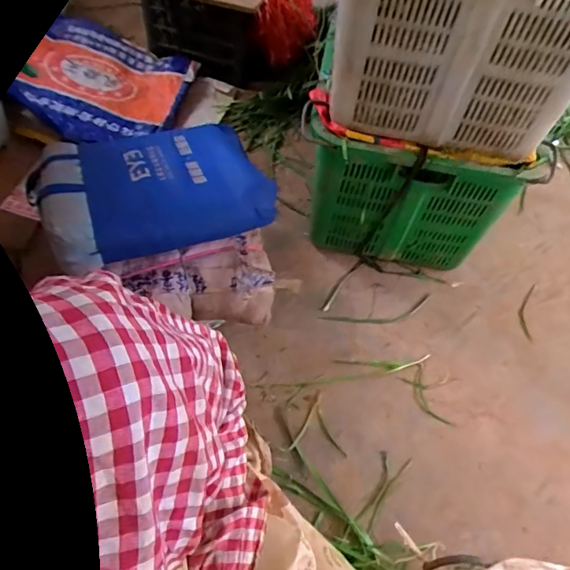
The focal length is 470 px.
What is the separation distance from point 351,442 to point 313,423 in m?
0.081

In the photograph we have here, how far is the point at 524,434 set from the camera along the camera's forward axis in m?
0.950

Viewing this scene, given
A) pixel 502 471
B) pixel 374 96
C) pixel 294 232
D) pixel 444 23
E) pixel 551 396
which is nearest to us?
pixel 444 23

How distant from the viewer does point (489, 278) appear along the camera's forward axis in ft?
3.765

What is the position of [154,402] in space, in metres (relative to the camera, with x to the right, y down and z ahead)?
(-0.059, 0.053, 0.213)

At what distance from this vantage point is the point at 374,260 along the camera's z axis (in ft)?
3.771

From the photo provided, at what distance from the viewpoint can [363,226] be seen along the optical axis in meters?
1.084

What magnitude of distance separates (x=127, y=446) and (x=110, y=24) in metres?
1.719

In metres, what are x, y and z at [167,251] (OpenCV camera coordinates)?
(-0.219, -0.062, 0.876)

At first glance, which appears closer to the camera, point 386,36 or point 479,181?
point 386,36

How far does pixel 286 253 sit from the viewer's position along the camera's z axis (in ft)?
3.941

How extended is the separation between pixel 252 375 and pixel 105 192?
1.528 feet

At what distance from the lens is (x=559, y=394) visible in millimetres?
1008

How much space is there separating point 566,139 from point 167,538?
5.495 ft

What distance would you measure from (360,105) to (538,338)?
0.679 m

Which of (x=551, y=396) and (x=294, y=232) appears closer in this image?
(x=551, y=396)

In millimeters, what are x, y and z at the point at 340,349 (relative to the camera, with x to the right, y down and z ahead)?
(123, 142, 1038)

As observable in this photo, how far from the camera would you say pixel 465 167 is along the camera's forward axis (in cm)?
88.8

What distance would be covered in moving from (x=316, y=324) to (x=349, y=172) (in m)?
0.343

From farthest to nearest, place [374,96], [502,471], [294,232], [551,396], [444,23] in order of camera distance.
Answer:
[294,232], [551,396], [502,471], [374,96], [444,23]

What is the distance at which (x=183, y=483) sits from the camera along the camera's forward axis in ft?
0.788

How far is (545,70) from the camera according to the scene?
72.4 cm
